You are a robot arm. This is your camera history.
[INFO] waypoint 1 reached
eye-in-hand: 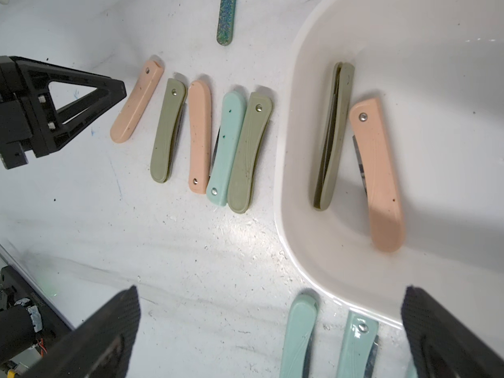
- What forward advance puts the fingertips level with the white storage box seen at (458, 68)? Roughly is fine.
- Something like 12 centimetres.
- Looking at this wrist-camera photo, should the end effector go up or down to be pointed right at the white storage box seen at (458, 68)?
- Camera frame says up.
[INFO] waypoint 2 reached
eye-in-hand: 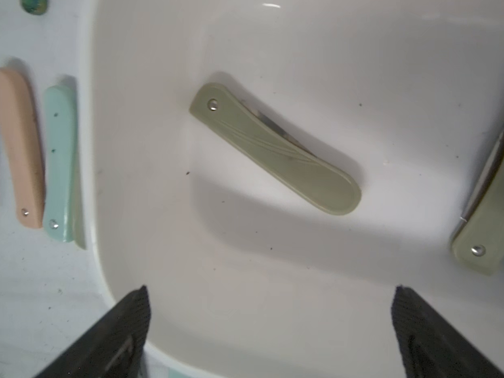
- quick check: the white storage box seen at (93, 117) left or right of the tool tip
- Looks like left.
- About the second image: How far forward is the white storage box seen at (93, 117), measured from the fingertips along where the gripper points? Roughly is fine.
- Roughly 3 centimetres.
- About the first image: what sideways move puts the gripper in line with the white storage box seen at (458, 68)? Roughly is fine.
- My estimate is 12 centimetres to the right.
